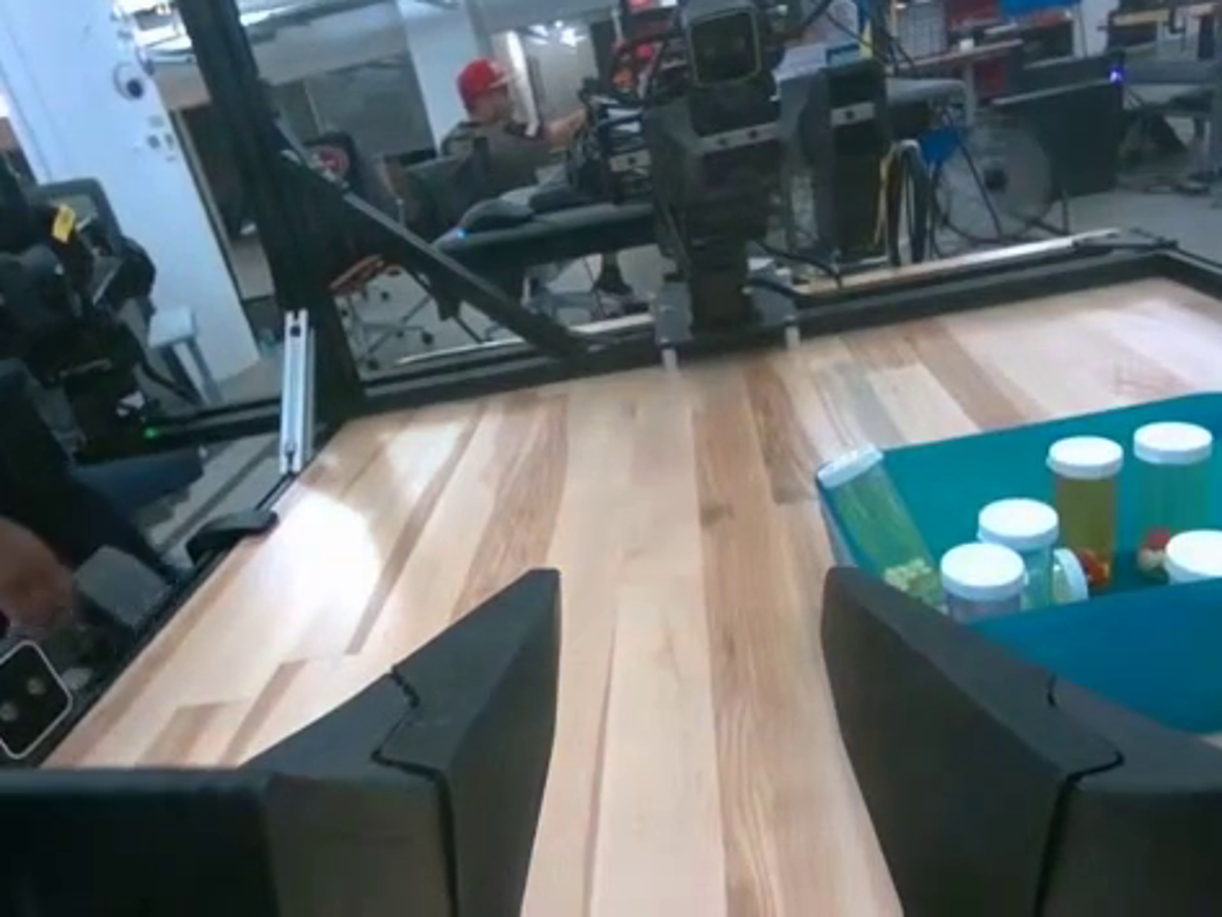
More than 2 inches wide: is that true of the pill bottle at (x=982, y=568)? True or false?
false
Measure how far the pill bottle at (x=982, y=568) and the white cap at (x=1207, y=555) are from each other. Roughly is fine.
3 inches
